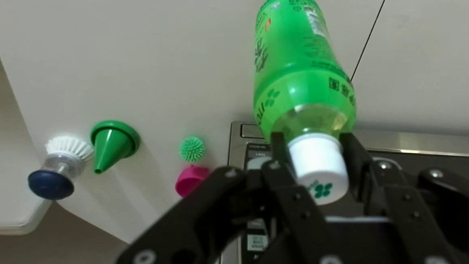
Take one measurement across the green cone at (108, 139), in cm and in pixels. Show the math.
True size ~ 6.0 cm
Edges: (98, 123), (120, 159)
Apparent size = sqrt((120 - 98)**2 + (159 - 123)**2) = 42 px
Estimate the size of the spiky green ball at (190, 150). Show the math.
True size ~ 3.8 cm
Edges: (184, 160), (199, 138)
Apparent size = sqrt((199 - 184)**2 + (160 - 138)**2) = 27 px
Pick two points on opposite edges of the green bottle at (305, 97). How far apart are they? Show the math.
True size ~ 6.3 cm
Edges: (253, 97), (355, 97)
Apparent size = 355 - 253 = 102 px
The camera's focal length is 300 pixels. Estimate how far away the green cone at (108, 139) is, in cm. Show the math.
Depth = focal length * true size / apparent size = 300 * 6.0 / 42 = 42.9 cm
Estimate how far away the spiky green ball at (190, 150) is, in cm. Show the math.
Depth = focal length * true size / apparent size = 300 * 3.8 / 27 = 42.2 cm
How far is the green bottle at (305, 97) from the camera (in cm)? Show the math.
Depth = focal length * true size / apparent size = 300 * 6.3 / 102 = 18.5 cm
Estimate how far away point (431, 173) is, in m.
0.119
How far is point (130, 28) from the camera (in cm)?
35.1
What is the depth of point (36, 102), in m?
0.414
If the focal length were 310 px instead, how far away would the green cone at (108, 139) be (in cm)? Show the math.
Depth = focal length * true size / apparent size = 310 * 6.0 / 42 = 44.3 cm
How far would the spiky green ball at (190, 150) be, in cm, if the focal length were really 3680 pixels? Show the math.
Depth = focal length * true size / apparent size = 3680 * 3.8 / 27 = 517.9 cm
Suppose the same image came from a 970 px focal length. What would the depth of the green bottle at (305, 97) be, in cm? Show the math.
Depth = focal length * true size / apparent size = 970 * 6.3 / 102 = 59.9 cm
